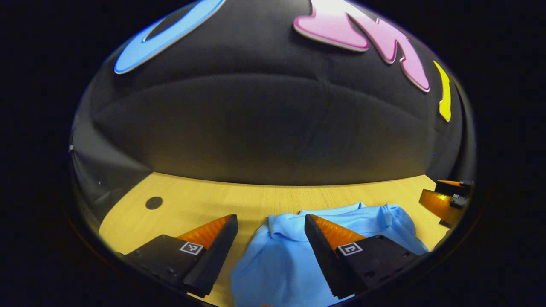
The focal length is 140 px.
Question: How far away from the viewer does the point at (172, 146) sit?
Answer: I'd estimate 21.9cm.

Question: Is the point at (383, 161) in front of the point at (199, 142), as seen from the camera?
Answer: No

Question: The point at (260, 208) vs the point at (216, 241), which is nearer the lens?
Answer: The point at (216, 241), by the look of it.

Question: What depth would a depth sensor at the camera report for the point at (215, 203)?
Answer: Maybe 24.4cm.

Question: How far into the scene is the point at (307, 73), counting from the camera?
Answer: That's 14.0cm.

Question: Compute the norm of the vector from the point at (199, 142) to the point at (307, 73).
Answer: Around 20.9cm, point to point.

